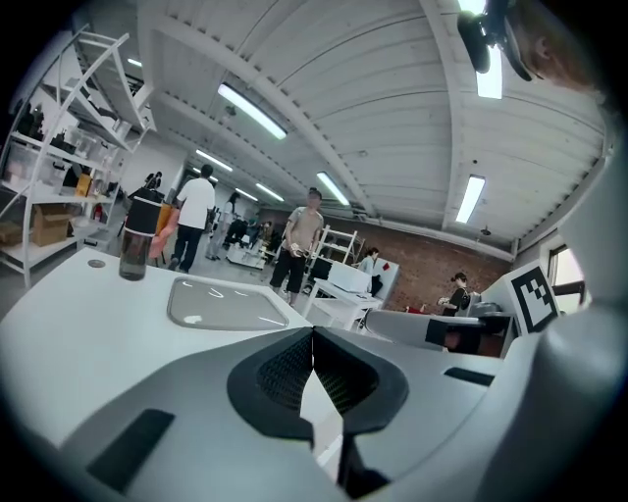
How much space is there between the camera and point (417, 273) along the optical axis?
121.48 inches

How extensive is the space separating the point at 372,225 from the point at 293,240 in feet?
9.615

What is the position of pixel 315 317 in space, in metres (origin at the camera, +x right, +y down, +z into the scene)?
(0.056, 1.113, 2.390)

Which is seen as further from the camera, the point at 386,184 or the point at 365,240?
the point at 365,240

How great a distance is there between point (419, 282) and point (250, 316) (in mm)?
3765

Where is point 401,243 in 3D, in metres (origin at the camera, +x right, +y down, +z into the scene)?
(2.312, -0.206, 3.491)

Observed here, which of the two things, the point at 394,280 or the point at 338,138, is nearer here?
the point at 338,138

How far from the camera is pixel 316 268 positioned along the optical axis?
3891mm

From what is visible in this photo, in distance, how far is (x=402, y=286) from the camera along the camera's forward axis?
3.206 metres

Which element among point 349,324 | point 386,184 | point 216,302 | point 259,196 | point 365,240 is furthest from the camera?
point 259,196

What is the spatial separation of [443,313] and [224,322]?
12.915ft

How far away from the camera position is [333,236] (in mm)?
4719

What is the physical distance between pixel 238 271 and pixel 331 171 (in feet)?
10.000

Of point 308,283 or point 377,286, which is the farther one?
point 308,283

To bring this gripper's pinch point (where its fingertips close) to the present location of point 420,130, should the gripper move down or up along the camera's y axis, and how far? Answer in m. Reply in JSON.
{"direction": "up", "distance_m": 1.544}

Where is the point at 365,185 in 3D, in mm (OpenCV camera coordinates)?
(1204, -1491, 3087)

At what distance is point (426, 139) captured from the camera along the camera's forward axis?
1347mm

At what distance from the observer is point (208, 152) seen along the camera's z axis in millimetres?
3566

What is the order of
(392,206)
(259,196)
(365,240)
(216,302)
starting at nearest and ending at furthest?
(216,302) < (392,206) < (365,240) < (259,196)

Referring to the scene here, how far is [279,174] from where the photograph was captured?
3.864m

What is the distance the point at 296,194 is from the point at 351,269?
4349mm

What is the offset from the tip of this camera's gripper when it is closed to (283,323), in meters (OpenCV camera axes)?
(-0.107, 0.192, 0.365)

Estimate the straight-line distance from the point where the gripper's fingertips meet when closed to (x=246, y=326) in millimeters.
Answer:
360

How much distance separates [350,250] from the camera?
3.938m

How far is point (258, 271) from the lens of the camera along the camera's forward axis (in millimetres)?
3770

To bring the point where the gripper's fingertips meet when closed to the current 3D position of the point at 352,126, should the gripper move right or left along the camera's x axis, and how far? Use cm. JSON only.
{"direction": "right", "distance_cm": 57.2}

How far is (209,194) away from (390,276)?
357.6 cm
